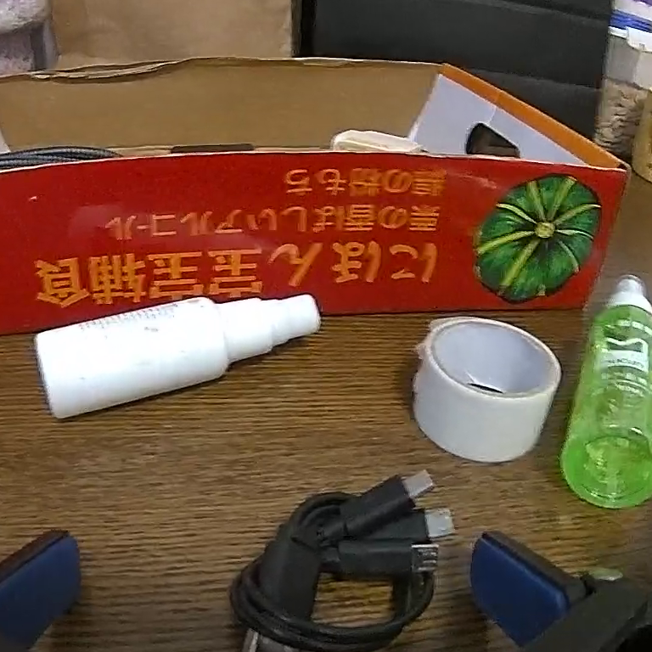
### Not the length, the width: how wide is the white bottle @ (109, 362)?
around 0.027 meters

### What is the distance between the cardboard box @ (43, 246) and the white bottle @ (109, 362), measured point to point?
around 0.059 meters

